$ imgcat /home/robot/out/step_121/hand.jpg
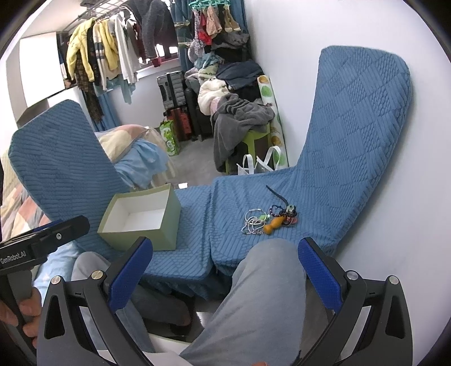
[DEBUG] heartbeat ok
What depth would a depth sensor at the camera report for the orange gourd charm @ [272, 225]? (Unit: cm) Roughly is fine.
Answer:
About 47 cm.
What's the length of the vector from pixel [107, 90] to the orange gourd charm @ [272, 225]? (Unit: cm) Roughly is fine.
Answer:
About 278 cm.
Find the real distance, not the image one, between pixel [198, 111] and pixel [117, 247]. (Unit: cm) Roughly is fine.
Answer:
About 152 cm.
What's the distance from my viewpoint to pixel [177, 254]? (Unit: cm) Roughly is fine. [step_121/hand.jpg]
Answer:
About 46 cm.
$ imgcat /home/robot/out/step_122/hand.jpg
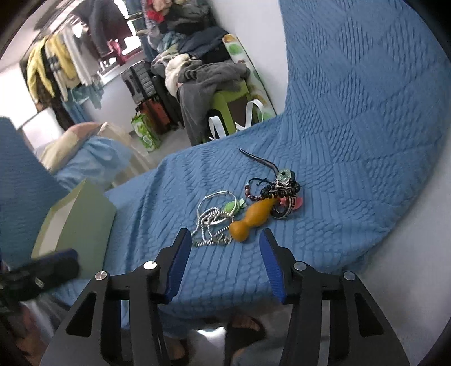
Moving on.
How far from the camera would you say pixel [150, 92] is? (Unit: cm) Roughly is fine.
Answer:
About 136 cm.
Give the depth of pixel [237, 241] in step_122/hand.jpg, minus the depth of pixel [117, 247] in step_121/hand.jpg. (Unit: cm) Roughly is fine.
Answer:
-24 cm.
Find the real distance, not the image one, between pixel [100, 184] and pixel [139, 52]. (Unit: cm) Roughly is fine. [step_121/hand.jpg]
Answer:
About 159 cm.
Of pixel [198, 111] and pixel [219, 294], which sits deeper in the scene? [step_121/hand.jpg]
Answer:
Pixel [198, 111].
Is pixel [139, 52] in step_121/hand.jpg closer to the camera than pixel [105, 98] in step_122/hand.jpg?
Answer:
Yes.
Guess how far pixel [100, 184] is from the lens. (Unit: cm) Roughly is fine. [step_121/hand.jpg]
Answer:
About 50 cm.
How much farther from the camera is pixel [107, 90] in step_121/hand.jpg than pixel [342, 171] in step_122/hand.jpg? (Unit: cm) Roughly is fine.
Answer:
161 cm.
